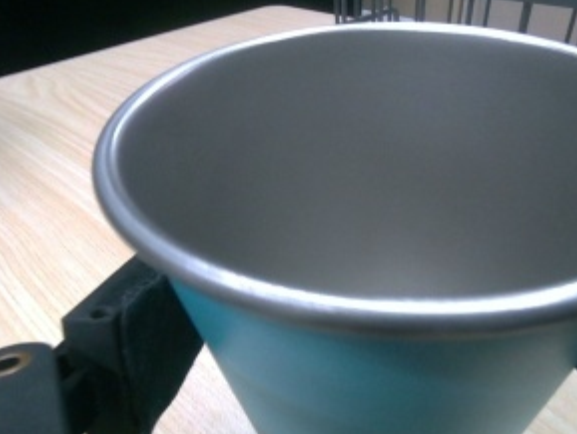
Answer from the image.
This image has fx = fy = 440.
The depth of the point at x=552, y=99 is 68 mm.
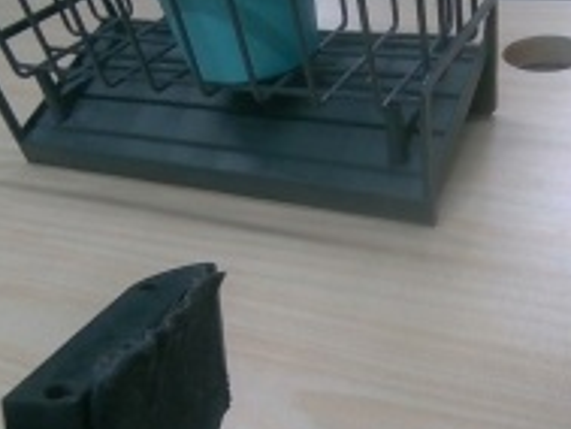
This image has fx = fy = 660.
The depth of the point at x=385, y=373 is 209 mm.
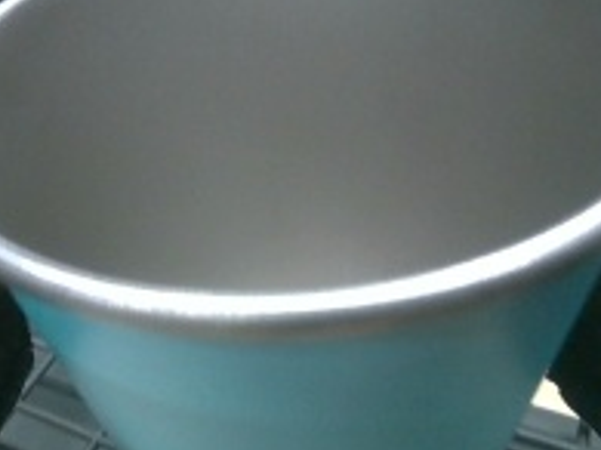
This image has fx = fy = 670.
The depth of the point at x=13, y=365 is 82 mm.
